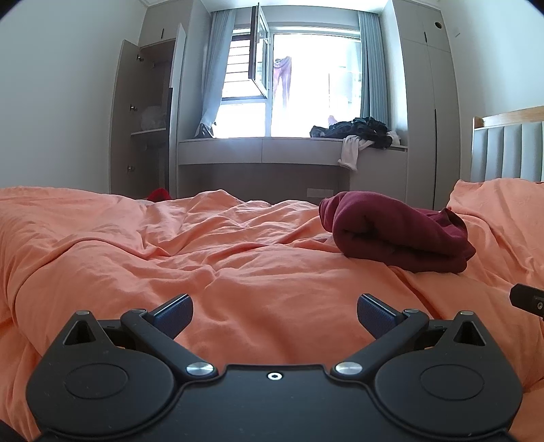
The depth of point column 304, row 27 is 7 ft.
Along the camera's viewing axis, point column 294, row 134 is 8 ft out.
From the lens, point column 310, row 114 is about 8 ft away.
Point column 96, row 131 has a depth from the camera of 5 ft.
In camera coordinates, point column 284, row 70 has a depth of 8 ft.
